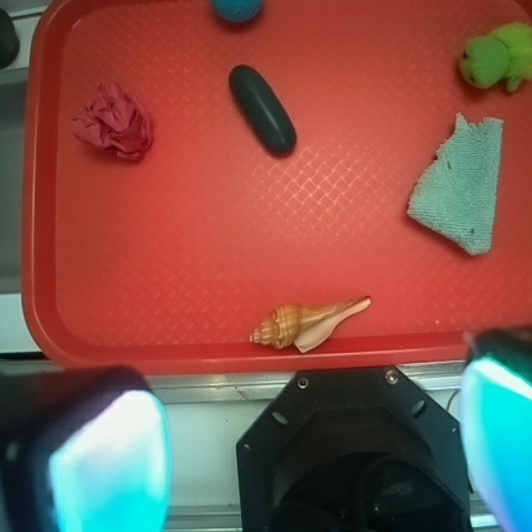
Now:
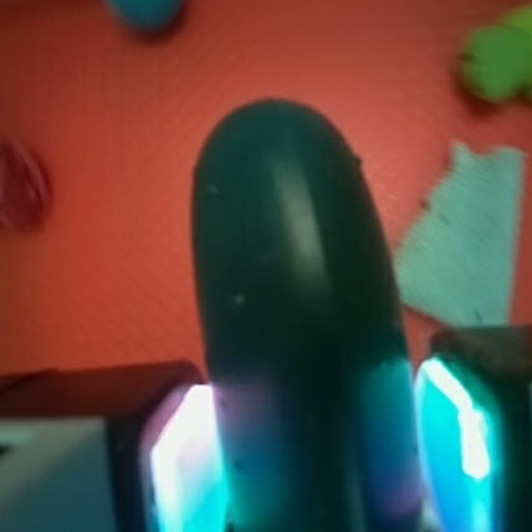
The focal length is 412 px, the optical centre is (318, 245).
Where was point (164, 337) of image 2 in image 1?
[241, 245]
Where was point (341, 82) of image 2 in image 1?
[376, 69]
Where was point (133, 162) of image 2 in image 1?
[220, 116]
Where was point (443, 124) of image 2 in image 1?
[446, 102]
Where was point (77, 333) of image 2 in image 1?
[171, 242]
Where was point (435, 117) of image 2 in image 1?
[441, 97]
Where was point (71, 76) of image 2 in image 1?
[171, 50]
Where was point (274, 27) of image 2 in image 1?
[328, 27]
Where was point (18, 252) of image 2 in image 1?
[122, 180]
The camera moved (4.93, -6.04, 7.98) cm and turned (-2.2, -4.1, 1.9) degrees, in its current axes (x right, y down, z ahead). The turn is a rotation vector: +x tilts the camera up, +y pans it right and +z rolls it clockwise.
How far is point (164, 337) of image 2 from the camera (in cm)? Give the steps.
Same point in image 1: (241, 245)
Lens distortion: small
Corrected for the turn = (241, 245) rotated by (2.2, 4.1, -1.9) degrees = (271, 231)
Parallax in x = 271 - 164 = 107 px
Pixels from centre = 271 - 318 = -47 px
Depth = (focal length · move right - pixels from centre · move ahead) / parallax = (412 · 4.93 - (-47) · 7.98) / 107 = (2031.16 - (-375.06)) / 107 = 2406.22 / 107 = 22.5 cm
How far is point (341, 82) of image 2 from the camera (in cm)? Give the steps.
Same point in image 1: (376, 69)
Lens distortion: small
Corrected for the turn = (376, 69) rotated by (2.2, 4.1, -1.9) degrees = (401, 45)
Parallax in x = 401 - 341 = 60 px
Pixels from centre = 401 - 318 = 83 px
Depth = (focal length · move right - pixels from centre · move ahead) / parallax = (412 · 4.93 - 83 · 7.98) / 60 = (2031.16 - 662.34) / 60 = 1368.82 / 60 = 22.8 cm
